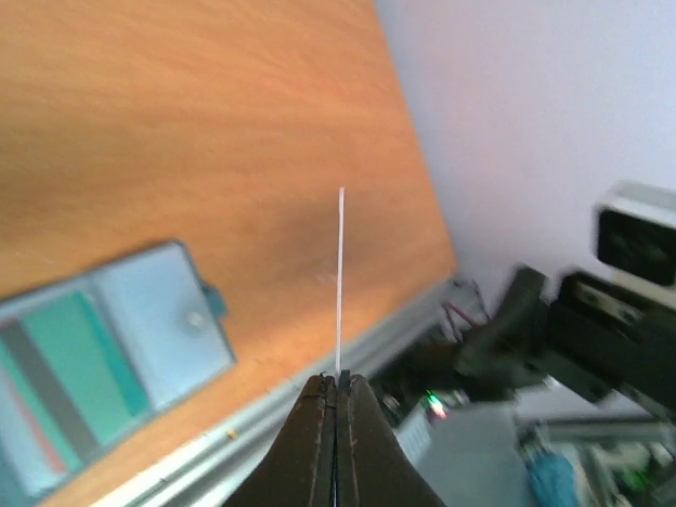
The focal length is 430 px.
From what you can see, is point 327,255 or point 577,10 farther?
point 577,10

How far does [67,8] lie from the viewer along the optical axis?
29.5cm

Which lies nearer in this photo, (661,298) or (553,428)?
(661,298)

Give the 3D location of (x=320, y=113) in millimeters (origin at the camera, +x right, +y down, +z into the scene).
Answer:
(-22, -173, 520)

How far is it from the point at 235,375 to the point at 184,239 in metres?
0.11

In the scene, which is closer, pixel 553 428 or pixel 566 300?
pixel 566 300

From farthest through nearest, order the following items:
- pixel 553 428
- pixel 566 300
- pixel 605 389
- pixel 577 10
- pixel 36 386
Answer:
pixel 553 428 > pixel 577 10 > pixel 566 300 > pixel 605 389 > pixel 36 386

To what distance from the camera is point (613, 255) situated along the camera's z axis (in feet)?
0.75

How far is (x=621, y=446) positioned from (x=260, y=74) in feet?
2.51

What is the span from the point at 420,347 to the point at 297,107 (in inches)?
12.97

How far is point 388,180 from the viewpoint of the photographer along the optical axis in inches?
24.41

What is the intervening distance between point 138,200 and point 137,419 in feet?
0.49

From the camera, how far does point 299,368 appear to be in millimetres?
391

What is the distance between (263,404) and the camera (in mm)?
354

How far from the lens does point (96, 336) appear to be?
24.7 centimetres

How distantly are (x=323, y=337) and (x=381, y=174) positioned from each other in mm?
280

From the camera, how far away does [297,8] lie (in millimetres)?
539

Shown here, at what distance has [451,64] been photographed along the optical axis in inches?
29.08

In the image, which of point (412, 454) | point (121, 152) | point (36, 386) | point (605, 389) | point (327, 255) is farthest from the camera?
point (412, 454)

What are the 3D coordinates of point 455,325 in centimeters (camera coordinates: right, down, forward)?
(18.6, 11.4, 67.3)

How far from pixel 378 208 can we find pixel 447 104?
305 mm

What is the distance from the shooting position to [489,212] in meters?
0.75

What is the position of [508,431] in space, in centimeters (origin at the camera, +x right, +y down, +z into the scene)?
(29.9, 31.2, 74.5)
